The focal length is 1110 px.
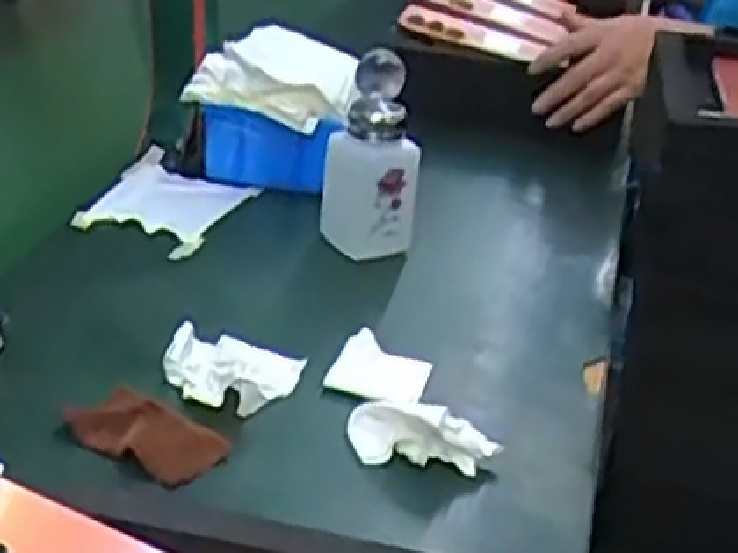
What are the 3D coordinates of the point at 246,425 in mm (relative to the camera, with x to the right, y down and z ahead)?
(-66, 81, 599)

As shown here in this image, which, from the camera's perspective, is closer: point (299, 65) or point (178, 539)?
point (178, 539)

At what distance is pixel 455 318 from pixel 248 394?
17.1 centimetres

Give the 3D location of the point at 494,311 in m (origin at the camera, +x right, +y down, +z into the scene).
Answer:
(0.082, 0.023, 0.727)

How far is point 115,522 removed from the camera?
1.520ft

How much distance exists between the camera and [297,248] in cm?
79.2

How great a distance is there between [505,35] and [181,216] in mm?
414

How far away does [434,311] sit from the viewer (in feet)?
2.354

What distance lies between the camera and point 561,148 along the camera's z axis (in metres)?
0.998

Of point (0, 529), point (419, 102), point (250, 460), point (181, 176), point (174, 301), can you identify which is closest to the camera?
point (0, 529)

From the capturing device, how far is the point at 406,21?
1.020 meters

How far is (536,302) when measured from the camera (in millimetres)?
731

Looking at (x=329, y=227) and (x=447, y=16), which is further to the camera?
(x=447, y=16)

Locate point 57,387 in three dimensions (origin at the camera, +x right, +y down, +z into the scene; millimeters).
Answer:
(-175, 62, 617)

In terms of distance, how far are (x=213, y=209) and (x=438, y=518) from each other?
330 millimetres

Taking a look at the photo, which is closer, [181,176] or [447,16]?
[181,176]

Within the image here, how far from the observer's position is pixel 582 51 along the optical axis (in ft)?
3.403

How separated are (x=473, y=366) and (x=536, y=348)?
0.242 ft

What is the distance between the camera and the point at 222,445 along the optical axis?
0.555 metres

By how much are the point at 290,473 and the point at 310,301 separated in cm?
18.6

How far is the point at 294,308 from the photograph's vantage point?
2.408 feet

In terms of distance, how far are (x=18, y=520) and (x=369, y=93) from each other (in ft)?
1.271

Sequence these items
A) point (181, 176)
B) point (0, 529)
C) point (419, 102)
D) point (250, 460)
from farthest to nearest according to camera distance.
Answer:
point (419, 102), point (181, 176), point (250, 460), point (0, 529)
